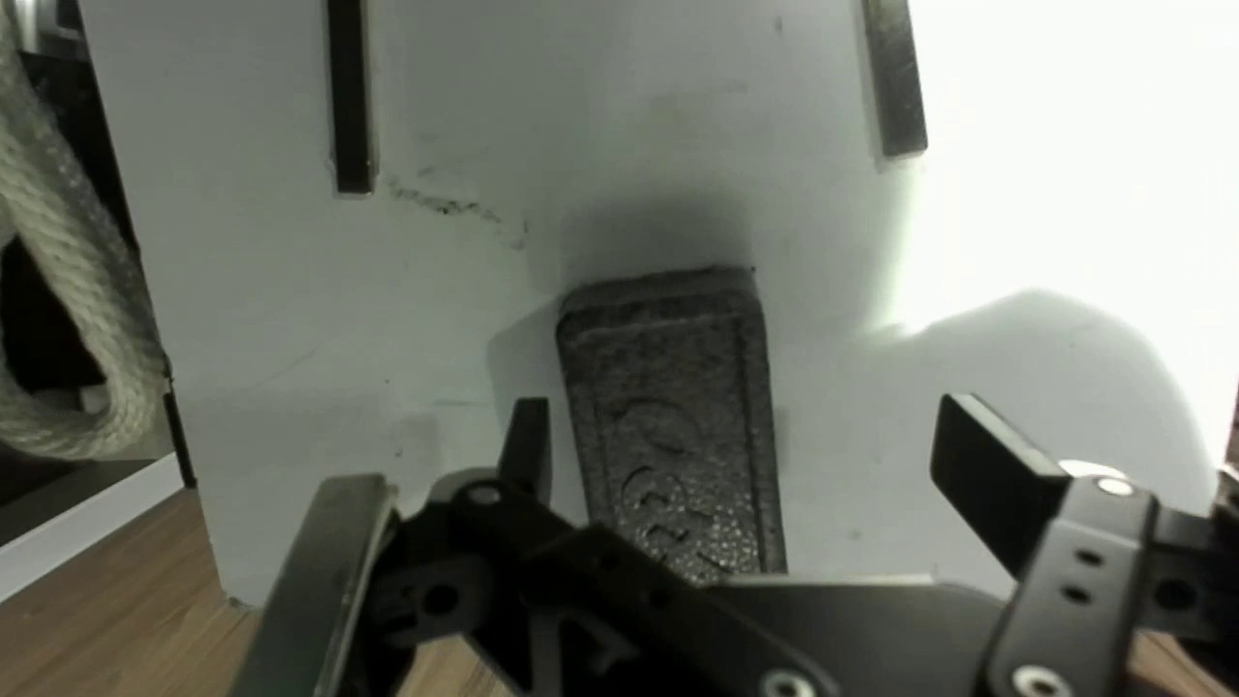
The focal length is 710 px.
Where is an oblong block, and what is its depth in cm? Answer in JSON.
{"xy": [670, 396], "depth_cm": 18.0}
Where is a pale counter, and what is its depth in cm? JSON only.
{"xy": [291, 291], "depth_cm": 20.6}
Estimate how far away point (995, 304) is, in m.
0.185
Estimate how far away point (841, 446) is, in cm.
19.9
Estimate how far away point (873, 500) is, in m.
0.203
